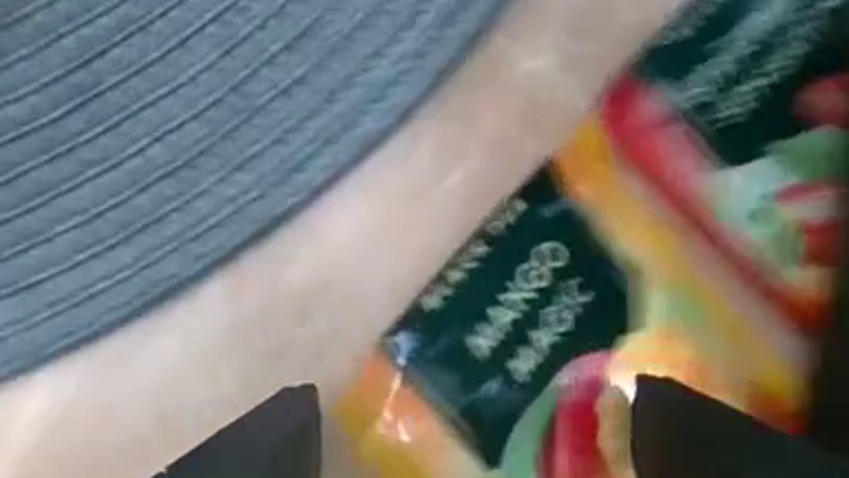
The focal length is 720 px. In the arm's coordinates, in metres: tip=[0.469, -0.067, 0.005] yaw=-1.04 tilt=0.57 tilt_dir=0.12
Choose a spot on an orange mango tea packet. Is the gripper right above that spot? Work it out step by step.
Orange mango tea packet: pixel (542, 366)
Where the gripper would land: (470, 397)
Offset right in the image ≈ 0.011 m
Offset up in the image ≈ 0.005 m
Image right, in the arm's axes = (cos(yaw), sin(yaw)) = (cos(-1.04), sin(-1.04)) = (0.506, -0.862)
Image up, in the arm's axes = (-sin(yaw), cos(yaw)) = (0.862, 0.506)
Move = offset right × image right + offset up × image up = 0.011 × (0.506, -0.862) + 0.005 × (0.862, 0.506) = (0.010, -0.007) m
Goal = tip + move = (0.469, -0.067) + (0.010, -0.007) = (0.479, -0.074) m
Distance to move = √(0.010² + (-0.007)²) = 0.012 m
Lined up (within 0.02 m)? 0.012 < 0.02, so yes
